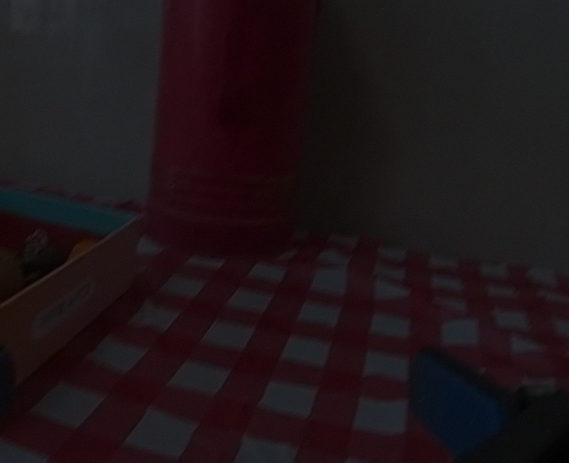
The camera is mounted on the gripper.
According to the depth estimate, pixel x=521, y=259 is sixty-five centimetres from the camera.
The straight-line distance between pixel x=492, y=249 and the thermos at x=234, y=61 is thirty-six centimetres.
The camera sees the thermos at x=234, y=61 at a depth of forty-eight centimetres.
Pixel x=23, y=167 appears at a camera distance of seventy-four centimetres.
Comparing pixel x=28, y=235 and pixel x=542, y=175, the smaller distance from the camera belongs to pixel x=28, y=235.
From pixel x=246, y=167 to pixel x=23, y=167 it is thirty-seven centimetres.
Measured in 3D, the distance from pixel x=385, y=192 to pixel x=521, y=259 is seventeen centimetres.
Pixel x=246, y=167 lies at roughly fifty-four centimetres from the camera.
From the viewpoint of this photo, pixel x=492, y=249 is sixty-six centimetres away.
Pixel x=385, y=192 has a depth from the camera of sixty-seven centimetres.
